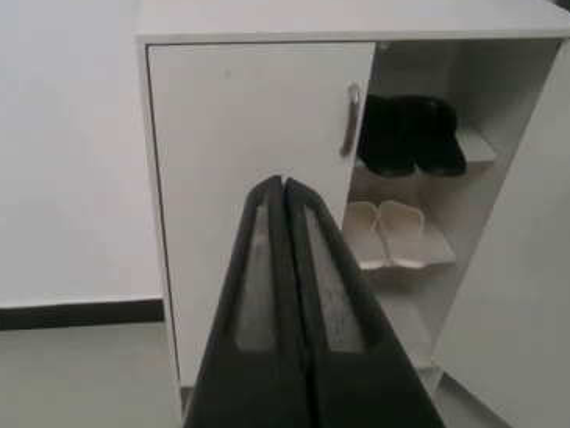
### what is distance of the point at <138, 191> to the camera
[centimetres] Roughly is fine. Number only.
87

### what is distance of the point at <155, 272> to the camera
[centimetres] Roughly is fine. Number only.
100

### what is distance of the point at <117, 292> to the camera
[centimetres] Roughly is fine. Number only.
102

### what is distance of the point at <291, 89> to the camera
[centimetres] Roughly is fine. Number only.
52

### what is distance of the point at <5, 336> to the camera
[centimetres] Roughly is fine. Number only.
101

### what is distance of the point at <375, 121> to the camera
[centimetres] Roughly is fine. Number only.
73

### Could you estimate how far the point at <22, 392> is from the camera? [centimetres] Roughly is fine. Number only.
93

